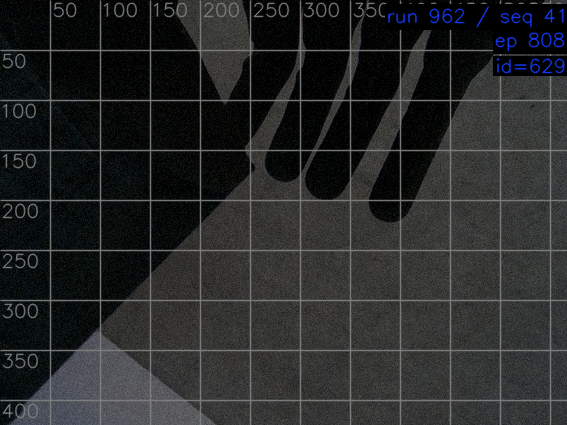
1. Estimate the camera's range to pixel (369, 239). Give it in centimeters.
It's roughly 66.7 cm from the lens.
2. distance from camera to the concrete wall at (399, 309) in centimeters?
Looks like 64.8 cm.
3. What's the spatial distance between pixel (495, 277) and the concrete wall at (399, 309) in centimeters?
About 17.9 cm apart.
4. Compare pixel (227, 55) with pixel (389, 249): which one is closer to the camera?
Pixel (389, 249), it seems.
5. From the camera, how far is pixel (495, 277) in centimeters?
62.2 cm from the camera.
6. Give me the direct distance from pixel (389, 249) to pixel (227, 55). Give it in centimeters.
54.5 cm or so.
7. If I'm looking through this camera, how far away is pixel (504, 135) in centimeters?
Pixel (504, 135) sits about 63.6 cm away.
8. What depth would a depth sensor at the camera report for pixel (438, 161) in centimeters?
It's roughly 65.6 cm from the lens.
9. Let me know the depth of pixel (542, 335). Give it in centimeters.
About 60.1 cm.
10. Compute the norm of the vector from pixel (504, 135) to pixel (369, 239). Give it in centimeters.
approx 31.1 cm
